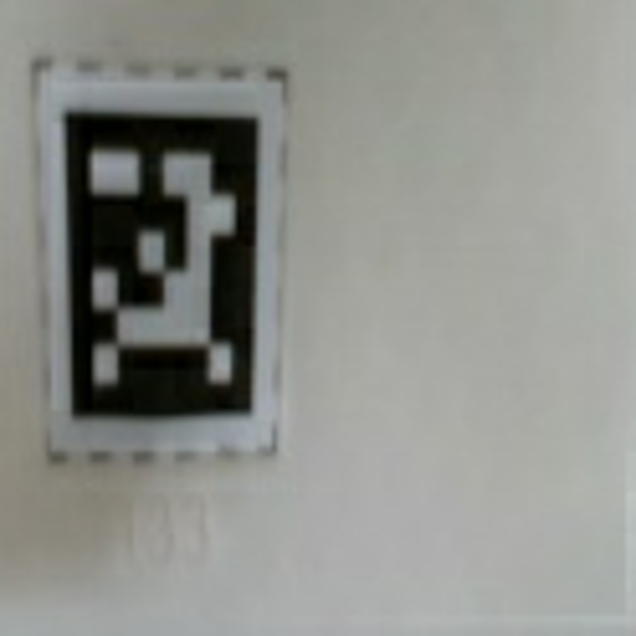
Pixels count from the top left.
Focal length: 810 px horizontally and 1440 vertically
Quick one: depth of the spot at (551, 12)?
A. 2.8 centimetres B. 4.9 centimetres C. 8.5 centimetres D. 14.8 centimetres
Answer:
C.
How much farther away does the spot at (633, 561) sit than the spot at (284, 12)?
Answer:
2.2 centimetres
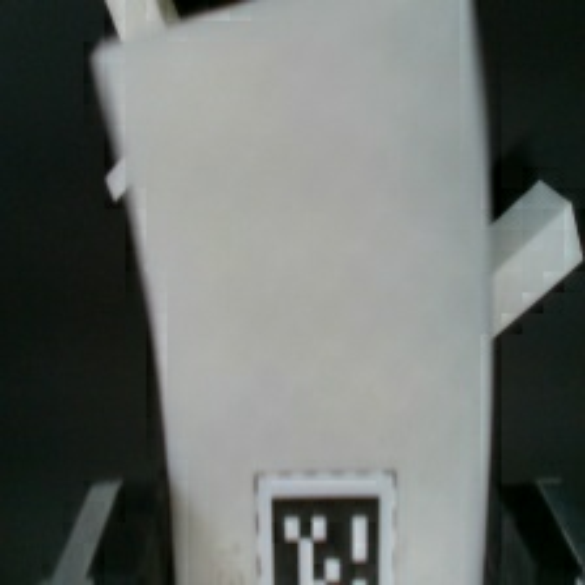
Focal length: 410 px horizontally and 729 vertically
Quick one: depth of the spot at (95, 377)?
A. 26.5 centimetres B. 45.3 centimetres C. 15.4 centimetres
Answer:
A.
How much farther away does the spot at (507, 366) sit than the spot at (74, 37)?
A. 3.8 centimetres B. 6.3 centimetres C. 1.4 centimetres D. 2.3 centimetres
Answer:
A.
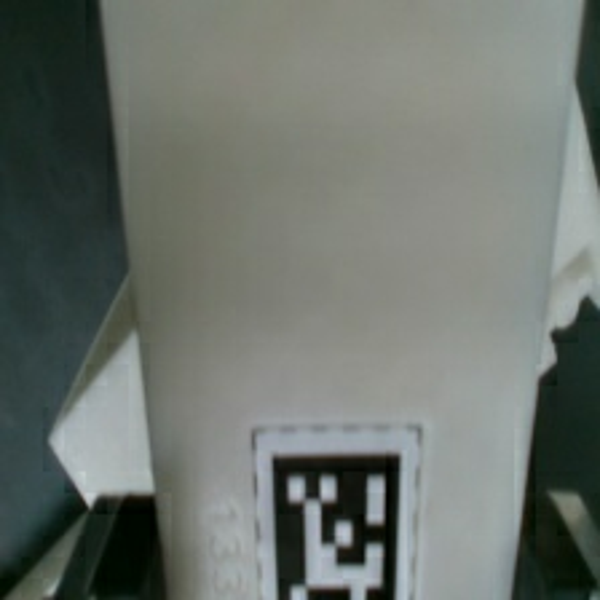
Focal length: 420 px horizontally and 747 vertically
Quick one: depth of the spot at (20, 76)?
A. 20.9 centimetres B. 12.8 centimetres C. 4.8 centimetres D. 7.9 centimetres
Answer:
A.
